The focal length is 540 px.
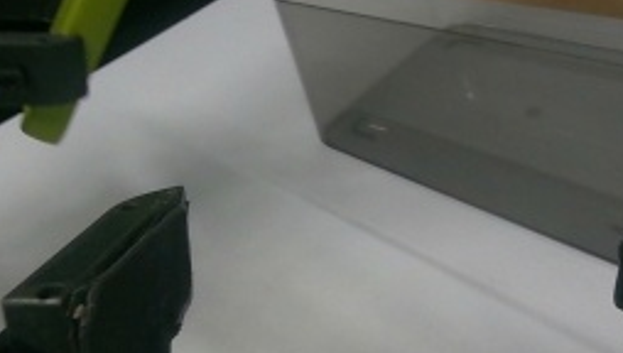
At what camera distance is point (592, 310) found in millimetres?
209

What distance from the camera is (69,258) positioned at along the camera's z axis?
7.0cm

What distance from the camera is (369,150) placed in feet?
1.000

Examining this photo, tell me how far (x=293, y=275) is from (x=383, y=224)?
5.4cm

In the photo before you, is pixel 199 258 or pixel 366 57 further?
pixel 199 258

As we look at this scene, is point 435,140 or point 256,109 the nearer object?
point 435,140

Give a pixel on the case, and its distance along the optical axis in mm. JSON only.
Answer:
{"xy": [94, 6], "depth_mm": 184}

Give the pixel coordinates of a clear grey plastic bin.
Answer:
[570, 128]

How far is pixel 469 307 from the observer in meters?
0.226

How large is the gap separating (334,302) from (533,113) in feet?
0.396

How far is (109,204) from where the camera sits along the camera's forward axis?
1.152 ft

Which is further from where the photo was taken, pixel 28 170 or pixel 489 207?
pixel 28 170

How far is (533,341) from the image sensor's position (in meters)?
0.207

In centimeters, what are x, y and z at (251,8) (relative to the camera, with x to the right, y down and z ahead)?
(-5.8, -16.7, 54.0)

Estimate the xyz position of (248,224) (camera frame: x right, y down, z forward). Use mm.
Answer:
(-34, 27, 303)

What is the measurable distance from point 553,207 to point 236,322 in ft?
0.505

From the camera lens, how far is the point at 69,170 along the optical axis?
396mm

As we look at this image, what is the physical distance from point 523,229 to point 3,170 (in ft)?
1.238

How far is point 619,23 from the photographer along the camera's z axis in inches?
13.31
